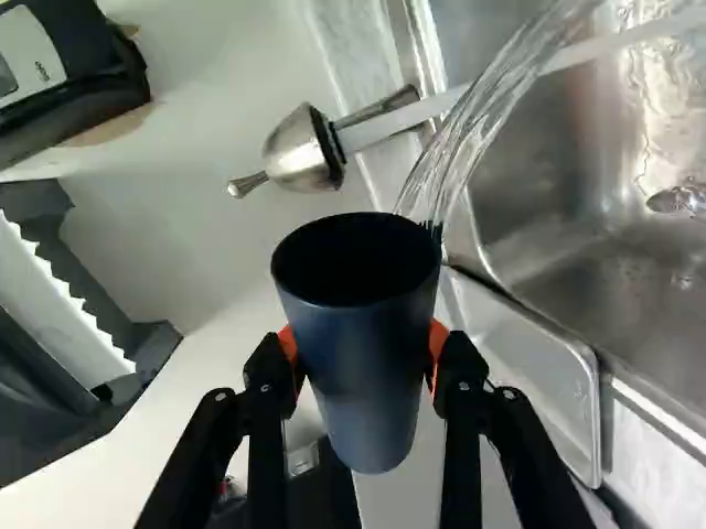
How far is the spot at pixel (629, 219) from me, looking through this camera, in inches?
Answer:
13.6 in
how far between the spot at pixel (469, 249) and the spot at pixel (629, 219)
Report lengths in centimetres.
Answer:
20.2 cm
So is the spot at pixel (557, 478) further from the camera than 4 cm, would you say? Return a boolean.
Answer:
true
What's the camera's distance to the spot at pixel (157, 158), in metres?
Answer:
0.395 m
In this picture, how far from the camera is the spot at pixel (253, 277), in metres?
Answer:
0.489 m
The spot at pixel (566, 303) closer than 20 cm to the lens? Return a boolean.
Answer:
false
